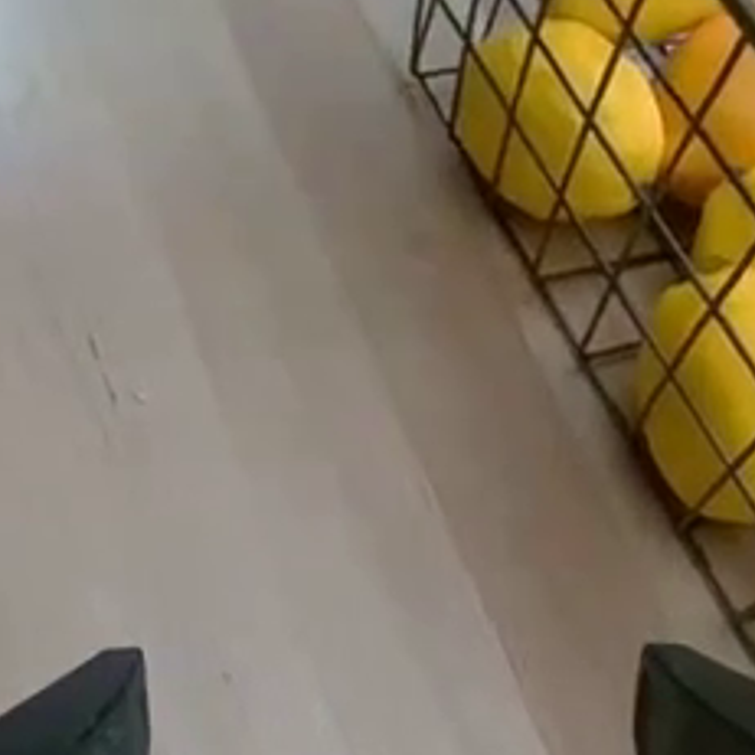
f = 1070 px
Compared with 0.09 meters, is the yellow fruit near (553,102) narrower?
Yes

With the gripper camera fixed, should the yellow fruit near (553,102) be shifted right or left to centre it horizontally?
Left

